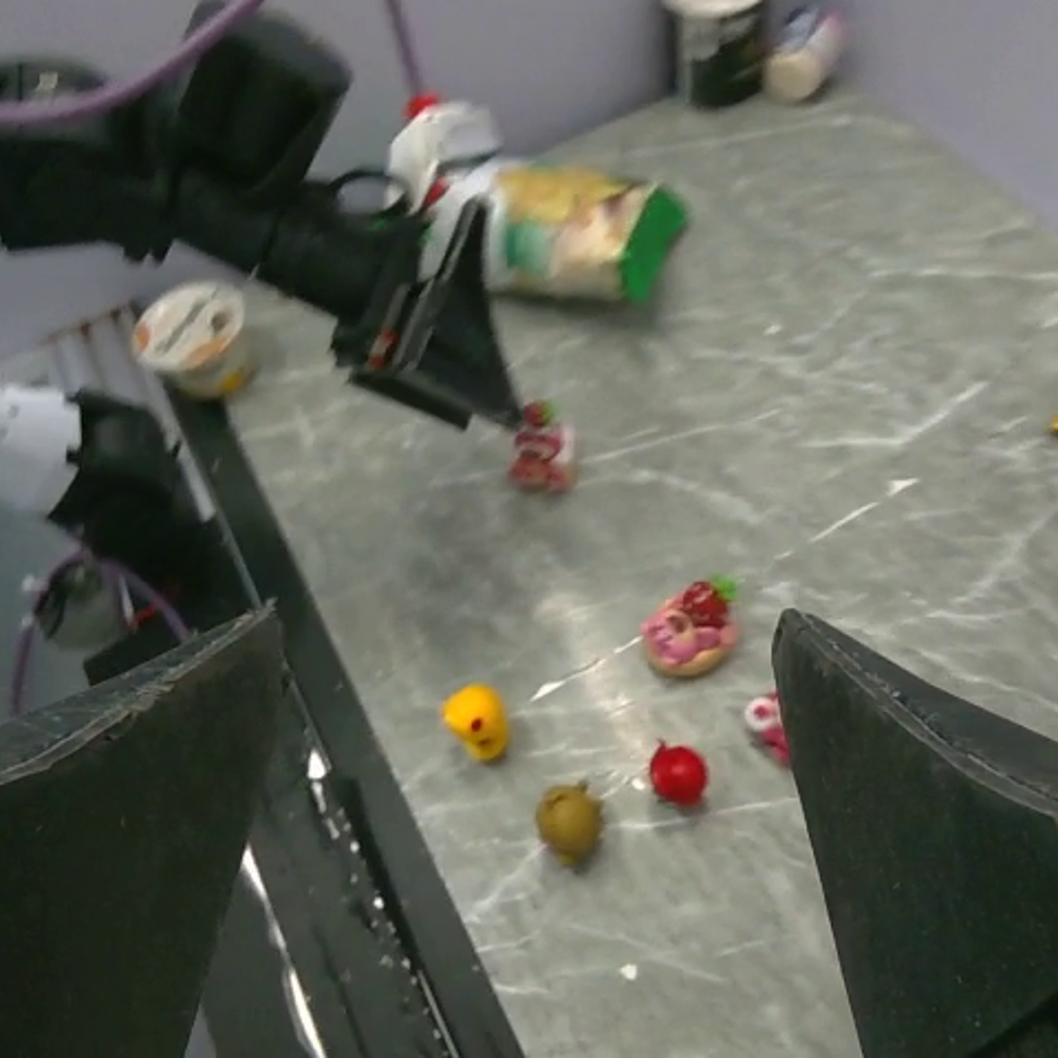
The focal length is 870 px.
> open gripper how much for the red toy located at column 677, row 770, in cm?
3.4cm.
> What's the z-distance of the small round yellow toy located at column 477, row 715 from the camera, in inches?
20.8in.
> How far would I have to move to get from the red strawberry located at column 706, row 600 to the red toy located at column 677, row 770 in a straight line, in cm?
10.9cm.
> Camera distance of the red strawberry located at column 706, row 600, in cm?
55.2cm.
